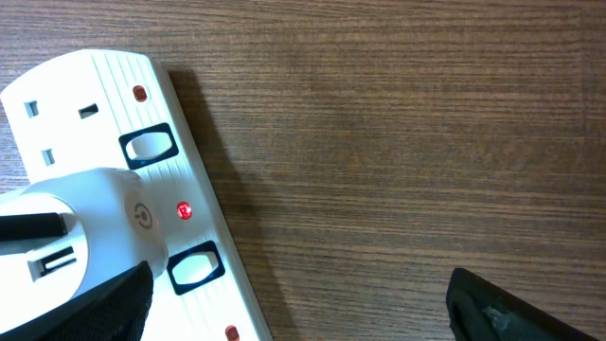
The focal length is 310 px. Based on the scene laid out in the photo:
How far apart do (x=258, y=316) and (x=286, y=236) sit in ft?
0.119

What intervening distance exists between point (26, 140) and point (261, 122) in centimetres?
10.0

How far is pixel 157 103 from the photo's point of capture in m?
0.130

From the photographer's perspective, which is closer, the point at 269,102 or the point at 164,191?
the point at 164,191

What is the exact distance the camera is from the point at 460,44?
140 mm

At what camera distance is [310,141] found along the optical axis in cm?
14.3

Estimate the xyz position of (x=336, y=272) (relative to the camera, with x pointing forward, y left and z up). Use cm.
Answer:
(13.9, -1.7, -4.7)

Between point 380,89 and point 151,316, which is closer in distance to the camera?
point 151,316

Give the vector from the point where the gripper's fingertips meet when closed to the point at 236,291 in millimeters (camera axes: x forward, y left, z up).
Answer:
(31, 26, -15)

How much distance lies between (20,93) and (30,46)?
44mm

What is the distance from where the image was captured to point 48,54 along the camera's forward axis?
15.5 centimetres

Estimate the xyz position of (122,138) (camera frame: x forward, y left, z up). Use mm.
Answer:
(125, 73, 13)

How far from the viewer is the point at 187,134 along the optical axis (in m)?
0.139

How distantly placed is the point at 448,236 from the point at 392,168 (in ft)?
0.128

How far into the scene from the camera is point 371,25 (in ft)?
0.472

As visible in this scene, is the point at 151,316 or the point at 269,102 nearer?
the point at 151,316

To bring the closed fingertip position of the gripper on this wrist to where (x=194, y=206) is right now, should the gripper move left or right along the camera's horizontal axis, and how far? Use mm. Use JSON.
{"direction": "left", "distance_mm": 44}

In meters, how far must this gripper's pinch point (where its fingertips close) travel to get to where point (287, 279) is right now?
0.049

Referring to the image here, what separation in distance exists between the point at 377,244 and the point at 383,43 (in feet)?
0.306

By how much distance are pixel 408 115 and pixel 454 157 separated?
28 millimetres

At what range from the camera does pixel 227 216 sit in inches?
5.68

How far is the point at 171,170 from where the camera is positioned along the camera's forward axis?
0.127 metres

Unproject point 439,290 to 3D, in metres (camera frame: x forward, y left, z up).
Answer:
(0.136, -0.062, -0.054)

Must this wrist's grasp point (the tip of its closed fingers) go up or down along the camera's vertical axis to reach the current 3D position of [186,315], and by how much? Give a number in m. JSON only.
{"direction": "down", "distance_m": 0.024}

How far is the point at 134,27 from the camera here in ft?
0.500
